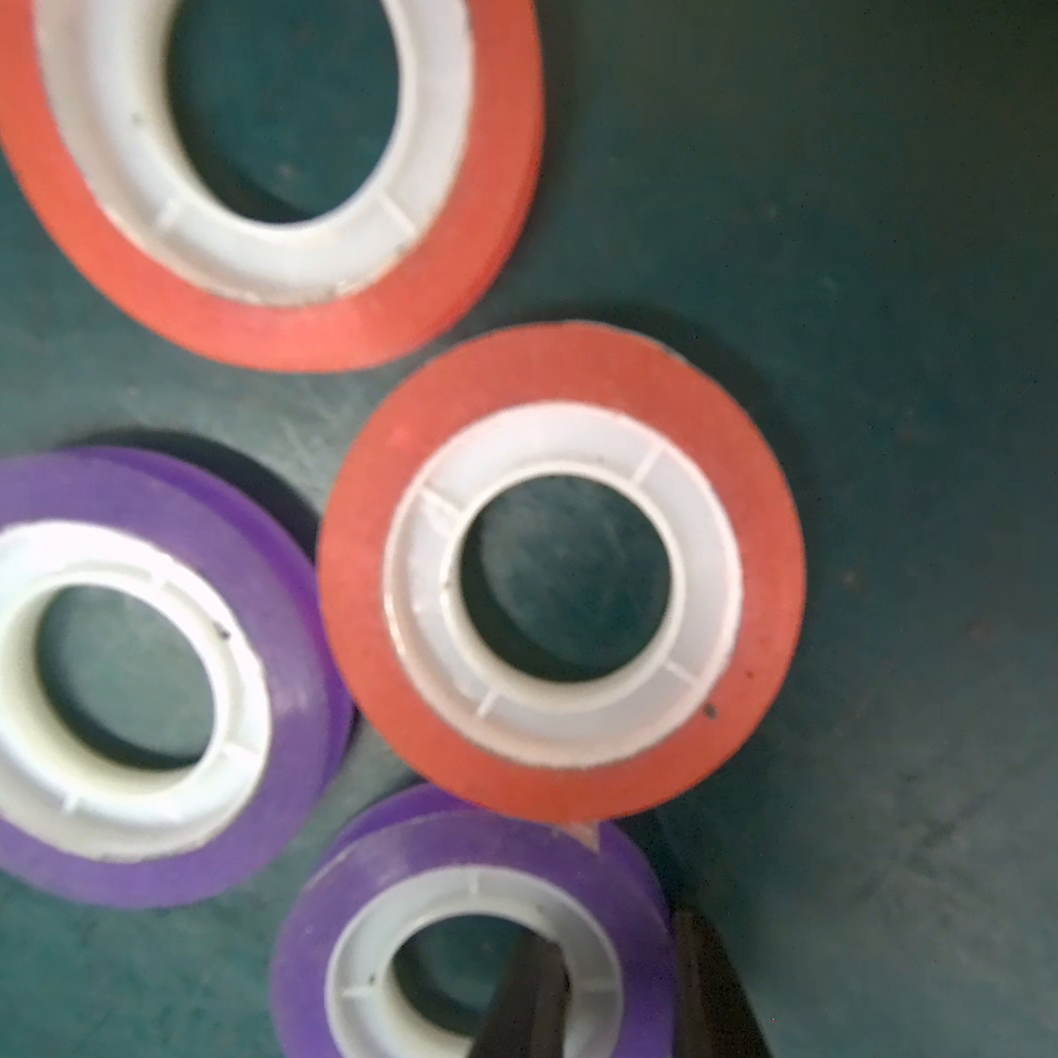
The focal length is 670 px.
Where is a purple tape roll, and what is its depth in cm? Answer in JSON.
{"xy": [111, 835], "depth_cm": 8.5}
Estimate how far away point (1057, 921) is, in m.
0.097
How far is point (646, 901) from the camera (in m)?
0.085
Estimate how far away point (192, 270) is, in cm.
7.0
